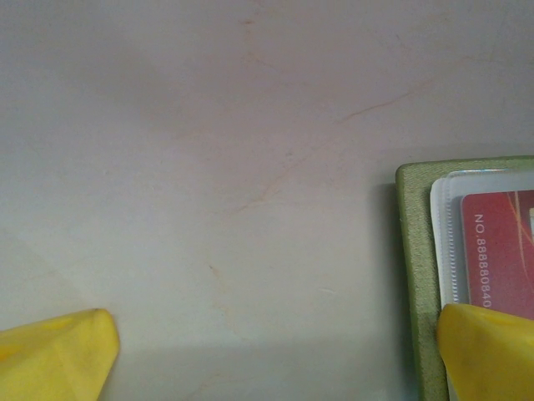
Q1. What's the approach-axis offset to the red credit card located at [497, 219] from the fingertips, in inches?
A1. 0.6 in.

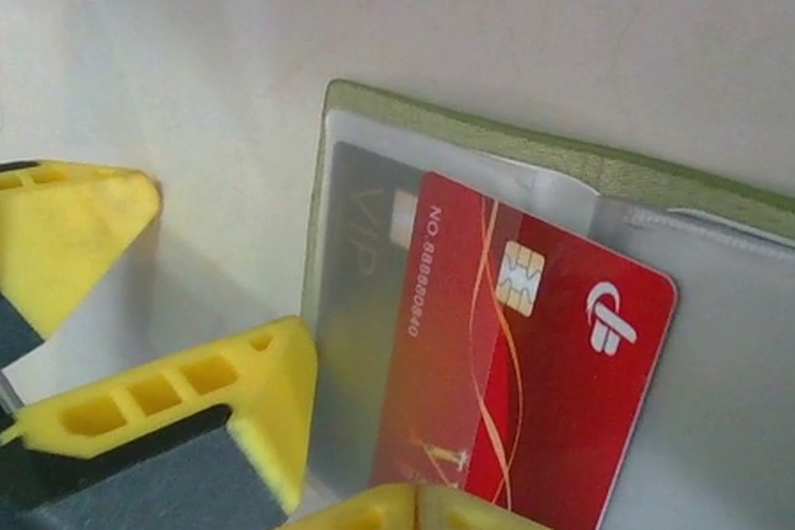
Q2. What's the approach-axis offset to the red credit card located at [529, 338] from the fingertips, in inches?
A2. 1.6 in.

